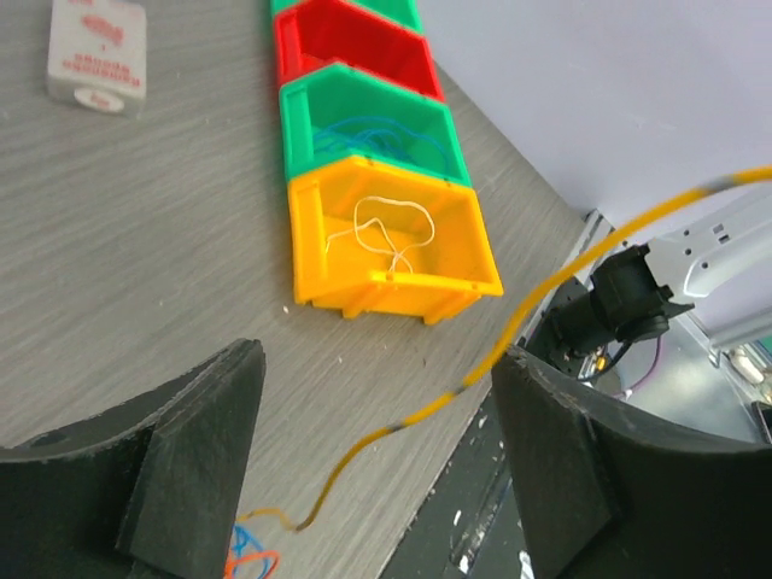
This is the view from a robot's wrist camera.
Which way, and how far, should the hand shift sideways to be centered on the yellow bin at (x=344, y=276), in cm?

Left by 2.8 centimetres.

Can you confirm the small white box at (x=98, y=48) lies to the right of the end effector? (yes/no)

No.

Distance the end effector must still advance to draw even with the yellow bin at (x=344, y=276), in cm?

16.1 centimetres.

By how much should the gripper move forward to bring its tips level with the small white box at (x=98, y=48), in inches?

12.7 inches.

